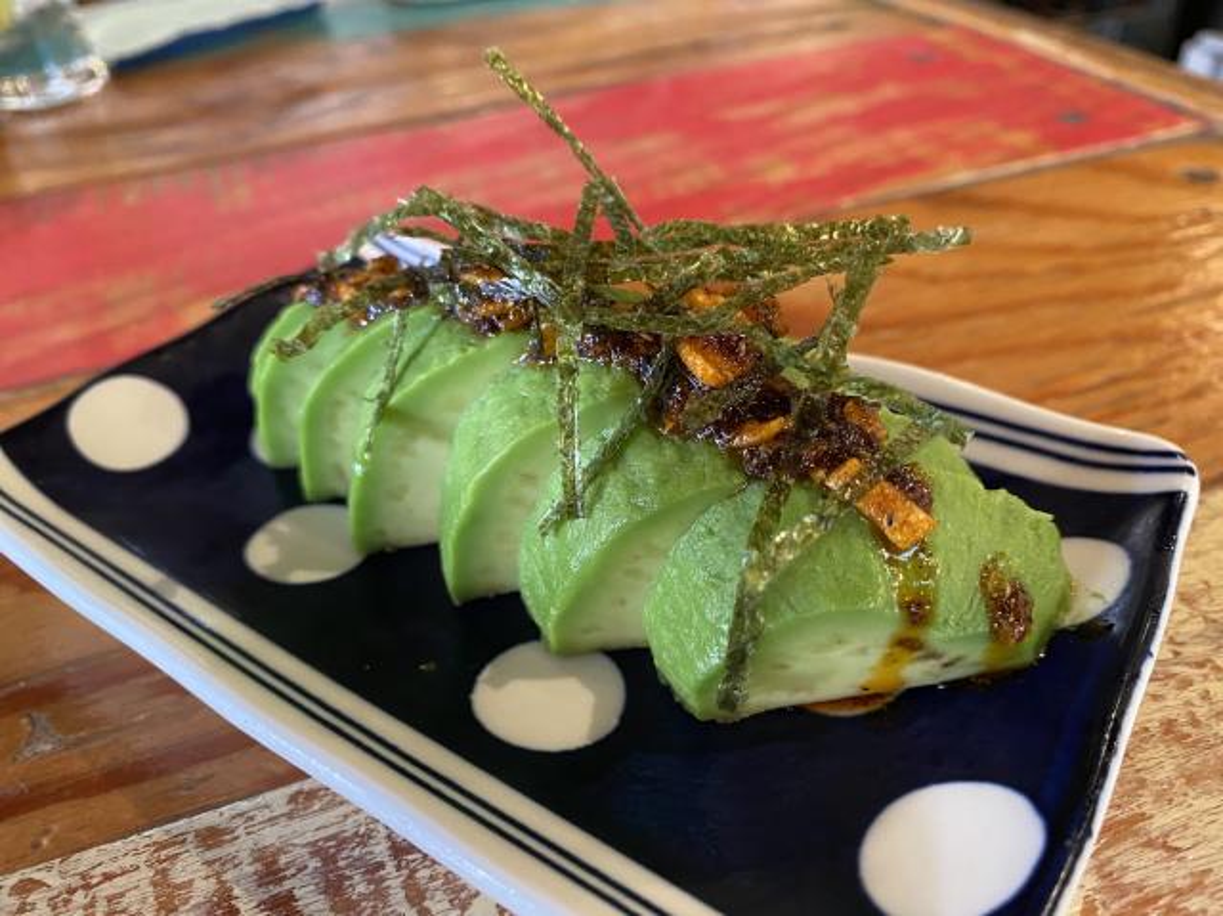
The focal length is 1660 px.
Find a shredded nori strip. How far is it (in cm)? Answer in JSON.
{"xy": [570, 345], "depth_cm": 22.7}
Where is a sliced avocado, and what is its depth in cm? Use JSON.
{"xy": [851, 597], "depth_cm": 21.3}
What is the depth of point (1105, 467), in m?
0.249
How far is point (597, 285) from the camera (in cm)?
23.7
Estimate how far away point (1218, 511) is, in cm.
26.2
